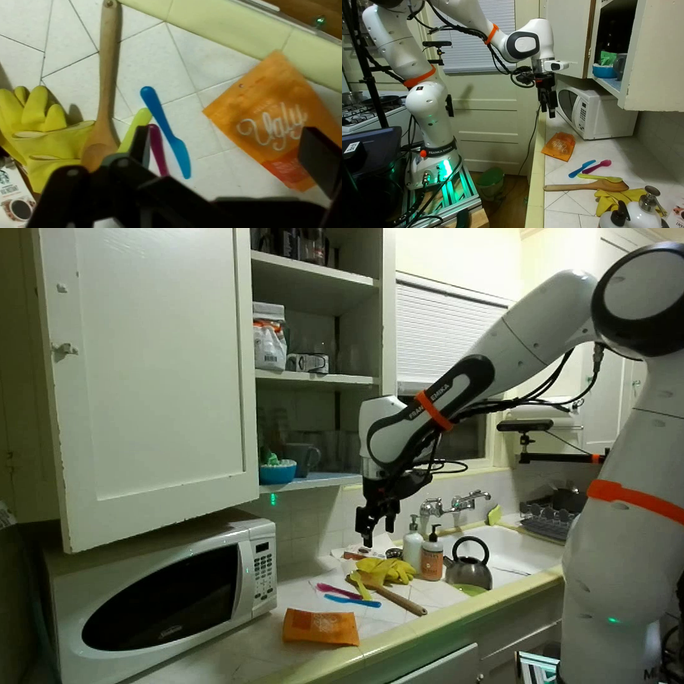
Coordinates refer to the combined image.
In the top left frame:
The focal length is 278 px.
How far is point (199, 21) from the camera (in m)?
0.362
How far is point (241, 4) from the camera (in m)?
0.348
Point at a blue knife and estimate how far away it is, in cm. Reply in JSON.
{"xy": [163, 121], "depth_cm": 43.5}
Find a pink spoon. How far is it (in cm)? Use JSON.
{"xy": [158, 152], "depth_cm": 45.6}
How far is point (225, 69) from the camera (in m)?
0.388
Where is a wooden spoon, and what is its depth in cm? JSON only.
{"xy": [108, 65], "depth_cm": 39.3}
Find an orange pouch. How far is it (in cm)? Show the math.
Position in the image: (267, 114)
Endpoints: (250, 155), (319, 97)
Span in pixels = √((319 - 250)² + (155 - 97)²) = 90 px
Physical span ≈ 12.5 cm
Distance = focal length × physical span / span in pixels = 278 × 12.5 / 90 = 38.6 cm
